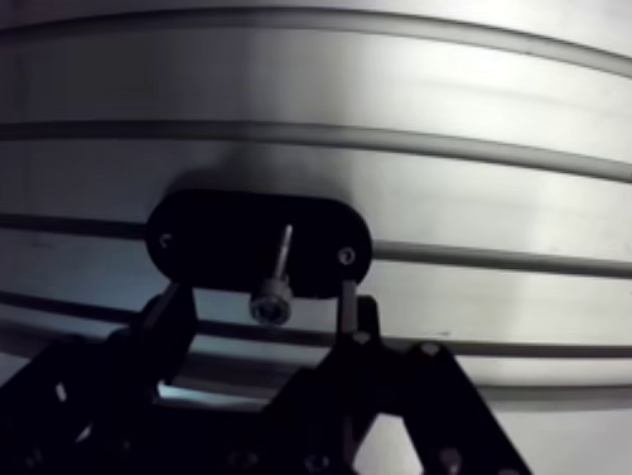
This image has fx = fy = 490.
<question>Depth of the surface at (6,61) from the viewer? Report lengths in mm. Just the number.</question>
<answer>200</answer>
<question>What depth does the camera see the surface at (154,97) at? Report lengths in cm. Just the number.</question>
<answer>20.2</answer>
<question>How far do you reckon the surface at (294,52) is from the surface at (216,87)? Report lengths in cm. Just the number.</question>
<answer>3.7</answer>
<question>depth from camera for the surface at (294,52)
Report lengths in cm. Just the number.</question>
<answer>19.1</answer>
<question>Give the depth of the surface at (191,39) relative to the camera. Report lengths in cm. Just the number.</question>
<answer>19.2</answer>
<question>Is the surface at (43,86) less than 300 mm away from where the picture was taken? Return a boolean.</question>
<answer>true</answer>
